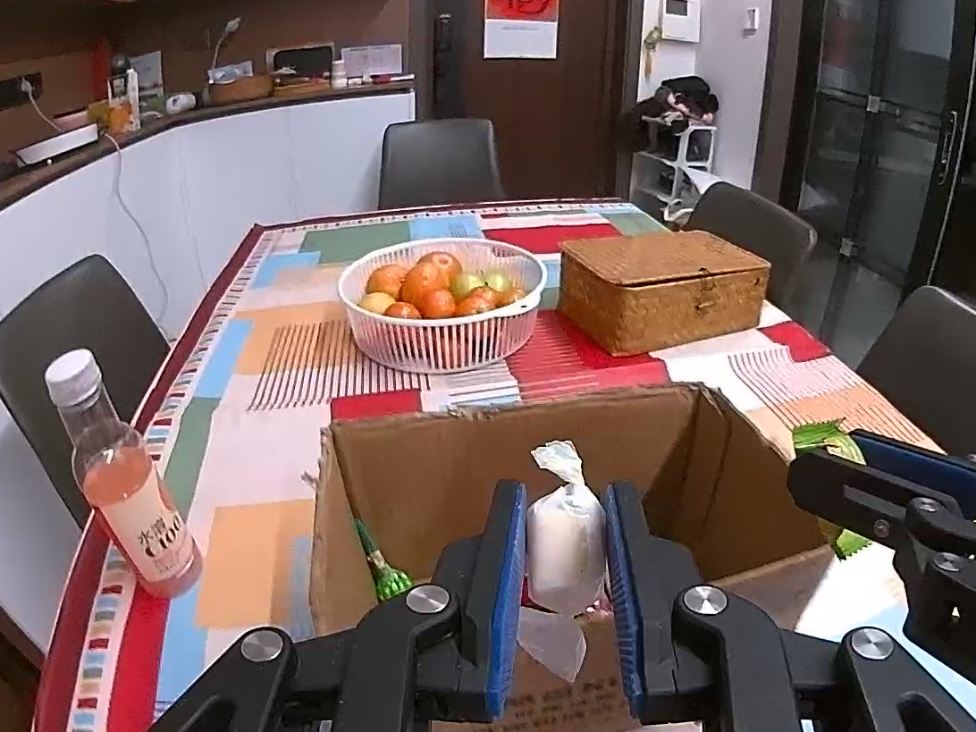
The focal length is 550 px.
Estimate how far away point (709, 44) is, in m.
2.091
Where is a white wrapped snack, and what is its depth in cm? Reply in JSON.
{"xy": [567, 542], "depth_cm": 11.8}
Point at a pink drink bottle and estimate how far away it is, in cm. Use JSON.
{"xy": [124, 484], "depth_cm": 26.9}
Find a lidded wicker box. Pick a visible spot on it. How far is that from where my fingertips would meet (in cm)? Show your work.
Where the fingertips would meet: pixel (564, 500), depth: about 13.1 cm
Lidded wicker box: pixel (662, 288), depth: about 62.6 cm
Ahead = object depth - fingertip depth = 62.6 - 13.1 = 49.5 cm
Right of the fingertips: about 11.3 cm
Down from the fingertips: about -11.5 cm
Total distance = sqrt(ahead^2 + right^2 + down^2) = sqrt(49.5^2 + 11.3^2 + (-11.5)^2) = 52.1 cm
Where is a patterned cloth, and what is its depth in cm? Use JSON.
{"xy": [260, 375], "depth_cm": 57.5}
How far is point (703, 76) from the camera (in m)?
2.189
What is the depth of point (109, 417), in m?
0.265
